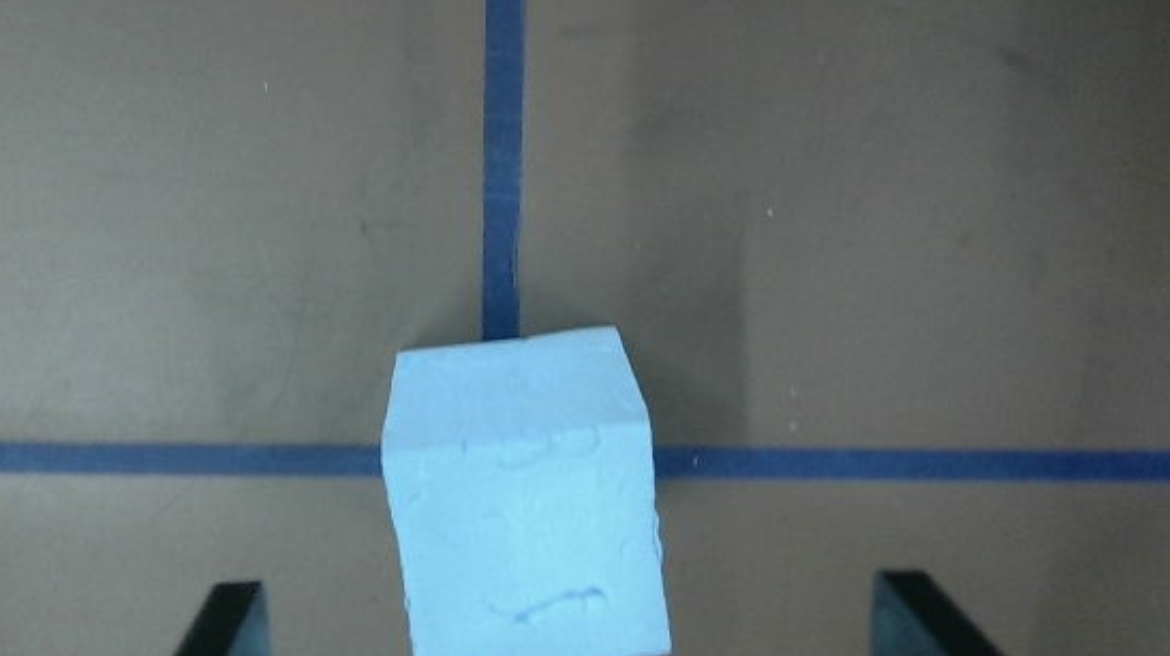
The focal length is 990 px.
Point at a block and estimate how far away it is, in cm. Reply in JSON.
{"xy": [516, 441], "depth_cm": 21.7}
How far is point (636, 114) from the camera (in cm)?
25.7
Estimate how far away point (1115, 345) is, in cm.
27.5
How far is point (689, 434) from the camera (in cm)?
28.2
